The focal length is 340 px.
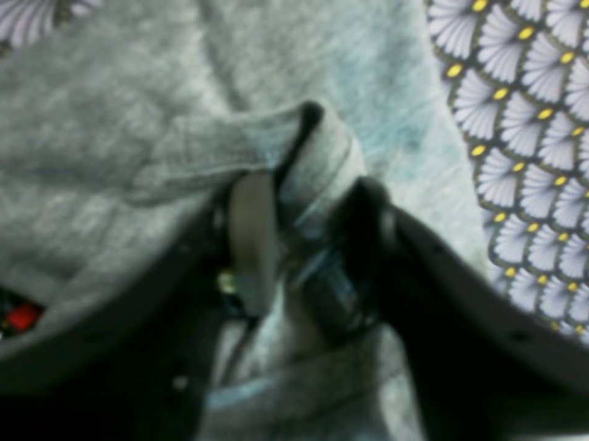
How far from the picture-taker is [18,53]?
0.089m

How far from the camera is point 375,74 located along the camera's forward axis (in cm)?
9.4

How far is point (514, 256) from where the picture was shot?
0.181 meters

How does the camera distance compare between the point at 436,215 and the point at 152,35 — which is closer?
the point at 152,35

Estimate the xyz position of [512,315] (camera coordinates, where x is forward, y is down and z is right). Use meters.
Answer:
(0.058, 0.017, 0.039)

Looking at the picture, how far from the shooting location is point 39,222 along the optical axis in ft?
0.283

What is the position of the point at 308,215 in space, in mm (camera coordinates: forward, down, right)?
(96, -1, 4)

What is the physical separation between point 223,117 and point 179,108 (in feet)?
0.036

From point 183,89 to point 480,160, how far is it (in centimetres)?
14.0

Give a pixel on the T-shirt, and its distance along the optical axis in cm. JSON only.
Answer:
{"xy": [102, 134], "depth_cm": 8.4}

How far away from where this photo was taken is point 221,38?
0.094 meters

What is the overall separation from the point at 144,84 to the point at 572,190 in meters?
0.213

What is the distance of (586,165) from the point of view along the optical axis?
17.6 cm

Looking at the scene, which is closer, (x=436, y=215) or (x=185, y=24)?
(x=185, y=24)

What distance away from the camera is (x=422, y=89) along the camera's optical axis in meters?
0.096

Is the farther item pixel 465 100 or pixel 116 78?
pixel 465 100

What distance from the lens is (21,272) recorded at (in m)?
0.089

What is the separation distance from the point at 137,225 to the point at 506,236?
178mm
